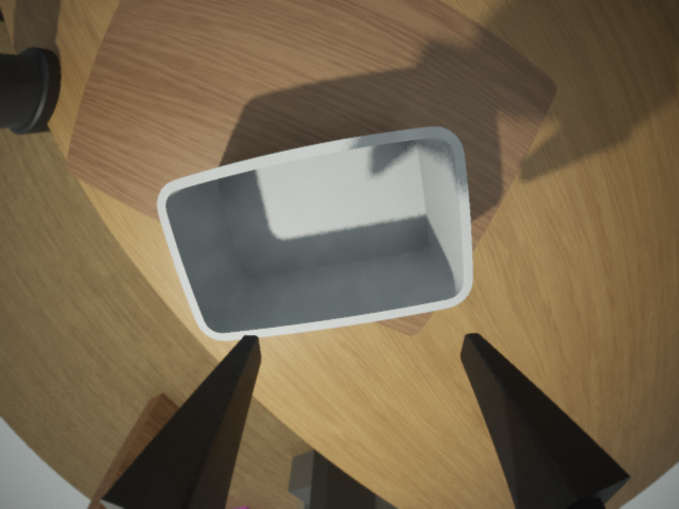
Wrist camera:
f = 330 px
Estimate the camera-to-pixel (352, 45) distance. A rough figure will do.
0.20 m
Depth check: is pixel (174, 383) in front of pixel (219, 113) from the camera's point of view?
no
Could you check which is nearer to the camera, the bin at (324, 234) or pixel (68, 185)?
the bin at (324, 234)
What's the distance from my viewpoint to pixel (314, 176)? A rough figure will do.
0.23 m
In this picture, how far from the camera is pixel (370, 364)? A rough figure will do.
0.29 m
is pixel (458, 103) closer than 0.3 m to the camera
yes
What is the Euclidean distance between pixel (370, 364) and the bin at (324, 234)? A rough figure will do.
0.13 m
